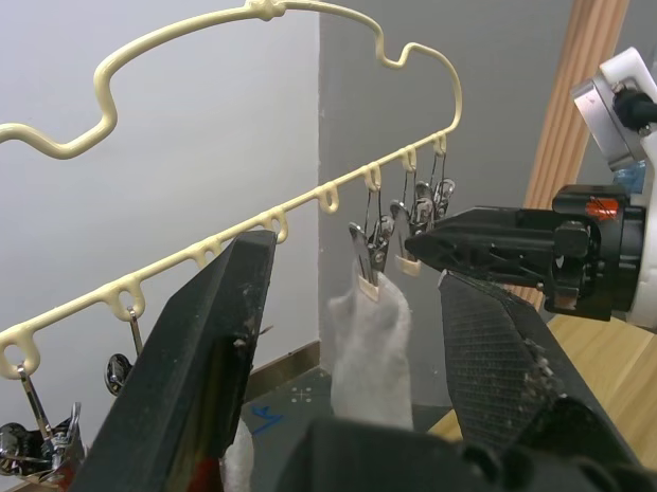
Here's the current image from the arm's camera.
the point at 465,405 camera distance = 0.081 meters
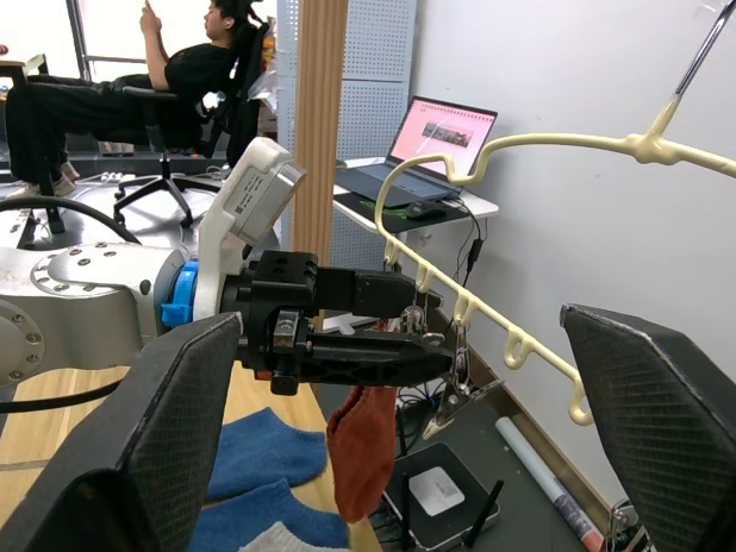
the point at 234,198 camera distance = 0.212 meters
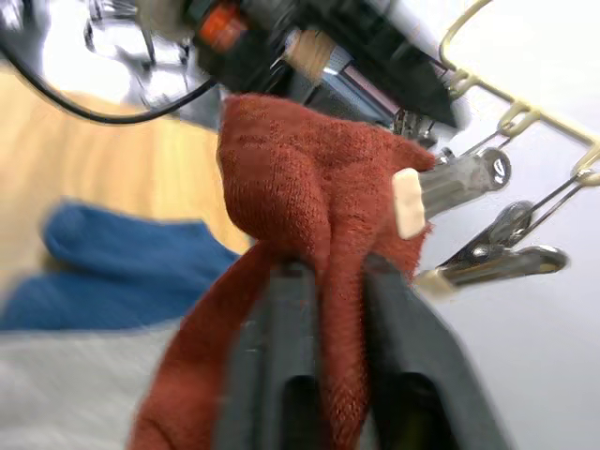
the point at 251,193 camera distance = 0.093 meters
